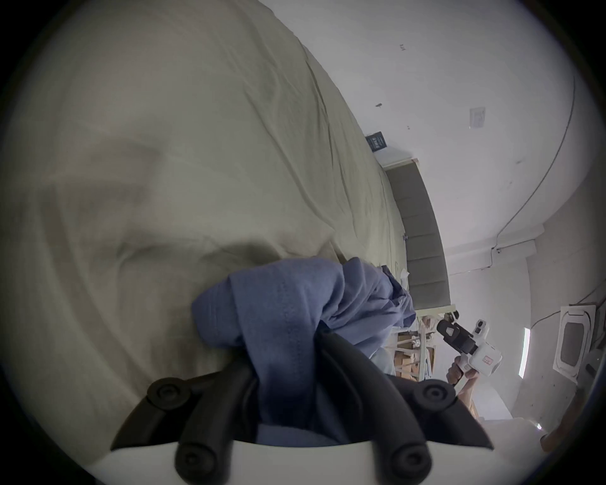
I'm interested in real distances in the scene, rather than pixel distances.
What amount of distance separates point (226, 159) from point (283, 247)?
78mm

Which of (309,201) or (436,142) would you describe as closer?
(309,201)

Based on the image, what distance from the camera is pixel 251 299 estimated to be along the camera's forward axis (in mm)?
75

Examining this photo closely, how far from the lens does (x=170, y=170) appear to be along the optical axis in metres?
0.071

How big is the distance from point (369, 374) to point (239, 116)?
0.181 m

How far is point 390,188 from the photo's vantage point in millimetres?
1240

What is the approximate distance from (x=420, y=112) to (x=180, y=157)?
1422 millimetres

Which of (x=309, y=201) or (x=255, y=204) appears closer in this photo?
(x=255, y=204)

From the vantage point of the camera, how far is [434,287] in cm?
90.7

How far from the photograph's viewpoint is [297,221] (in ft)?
0.541

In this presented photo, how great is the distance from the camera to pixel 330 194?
0.799ft

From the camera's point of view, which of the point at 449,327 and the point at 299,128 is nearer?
the point at 299,128

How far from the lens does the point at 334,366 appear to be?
0.064 meters

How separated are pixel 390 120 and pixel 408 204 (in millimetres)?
614

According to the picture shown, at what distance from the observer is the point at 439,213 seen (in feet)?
5.750

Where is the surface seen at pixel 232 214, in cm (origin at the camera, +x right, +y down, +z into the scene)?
(-4.4, -1.8, 10.5)

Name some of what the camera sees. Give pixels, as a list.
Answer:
- blue cloth [294, 295]

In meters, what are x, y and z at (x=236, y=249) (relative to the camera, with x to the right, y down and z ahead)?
(-0.042, 0.004, 0.108)
